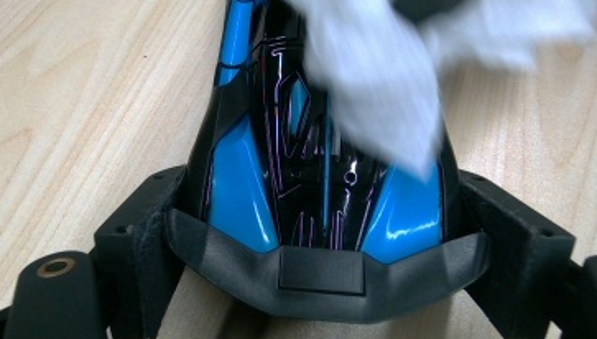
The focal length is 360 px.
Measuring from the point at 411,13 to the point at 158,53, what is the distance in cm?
9.5

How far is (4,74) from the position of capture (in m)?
0.12

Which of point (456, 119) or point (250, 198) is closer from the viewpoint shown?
point (250, 198)

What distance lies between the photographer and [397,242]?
71mm

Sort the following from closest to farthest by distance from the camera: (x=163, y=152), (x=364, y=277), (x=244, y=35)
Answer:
(x=364, y=277) → (x=244, y=35) → (x=163, y=152)

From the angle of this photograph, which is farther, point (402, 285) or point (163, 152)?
point (163, 152)

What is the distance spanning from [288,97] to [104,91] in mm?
80

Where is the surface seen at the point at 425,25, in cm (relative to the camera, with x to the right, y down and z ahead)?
(2.6, -3.0, 7.4)

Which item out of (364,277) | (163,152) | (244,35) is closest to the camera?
(364,277)

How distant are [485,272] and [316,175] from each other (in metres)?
0.04

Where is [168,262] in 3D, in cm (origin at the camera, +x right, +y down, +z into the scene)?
(-2.7, 1.9, 7.4)

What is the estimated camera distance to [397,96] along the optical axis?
0.206 feet

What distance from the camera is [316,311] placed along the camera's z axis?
0.200 ft

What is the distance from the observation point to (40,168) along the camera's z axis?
112 millimetres

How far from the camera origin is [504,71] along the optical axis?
5.15 inches

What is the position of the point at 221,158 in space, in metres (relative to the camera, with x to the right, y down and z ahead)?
(-0.017, -0.002, 0.076)

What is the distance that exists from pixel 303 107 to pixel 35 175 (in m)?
0.09

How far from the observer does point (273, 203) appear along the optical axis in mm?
74

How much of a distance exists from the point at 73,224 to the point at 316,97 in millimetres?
84

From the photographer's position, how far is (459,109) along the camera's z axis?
124 mm

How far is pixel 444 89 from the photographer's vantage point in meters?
0.13

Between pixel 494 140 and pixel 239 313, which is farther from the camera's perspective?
pixel 494 140

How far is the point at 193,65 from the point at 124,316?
0.302 ft
